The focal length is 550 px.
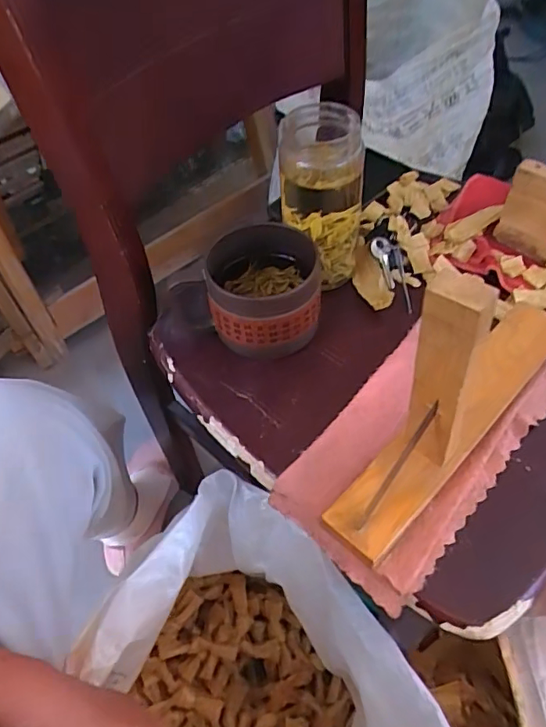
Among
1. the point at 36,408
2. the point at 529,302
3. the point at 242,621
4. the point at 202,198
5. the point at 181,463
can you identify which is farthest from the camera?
the point at 202,198

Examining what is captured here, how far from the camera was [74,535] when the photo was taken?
0.439 meters

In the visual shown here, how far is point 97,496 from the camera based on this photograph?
483 millimetres

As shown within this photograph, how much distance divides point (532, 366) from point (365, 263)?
17.8cm

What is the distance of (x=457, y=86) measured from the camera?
0.815 m

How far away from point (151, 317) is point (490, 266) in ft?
1.067

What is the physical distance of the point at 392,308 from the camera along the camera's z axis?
0.496 metres

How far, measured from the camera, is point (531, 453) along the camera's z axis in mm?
412

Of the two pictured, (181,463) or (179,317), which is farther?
(181,463)

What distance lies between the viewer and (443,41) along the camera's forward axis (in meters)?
0.811

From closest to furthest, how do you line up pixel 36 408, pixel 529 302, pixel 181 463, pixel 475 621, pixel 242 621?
pixel 475 621, pixel 36 408, pixel 529 302, pixel 242 621, pixel 181 463

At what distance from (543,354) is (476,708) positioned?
475mm

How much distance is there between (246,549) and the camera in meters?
0.552

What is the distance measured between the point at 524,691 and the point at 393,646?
0.697ft

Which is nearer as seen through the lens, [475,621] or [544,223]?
[475,621]

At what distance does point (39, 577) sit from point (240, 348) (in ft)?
0.766

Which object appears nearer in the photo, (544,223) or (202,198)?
(544,223)

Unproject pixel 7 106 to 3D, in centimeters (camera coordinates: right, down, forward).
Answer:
(-31.6, -30.6, 65.2)

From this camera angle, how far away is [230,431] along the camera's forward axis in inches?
17.45

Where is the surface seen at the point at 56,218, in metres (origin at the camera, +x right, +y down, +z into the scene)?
(-0.386, -0.259, 0.979)

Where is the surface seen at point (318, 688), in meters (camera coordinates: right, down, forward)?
(0.050, 0.355, 0.599)

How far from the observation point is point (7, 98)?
623 mm

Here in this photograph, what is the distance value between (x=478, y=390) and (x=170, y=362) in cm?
25.9
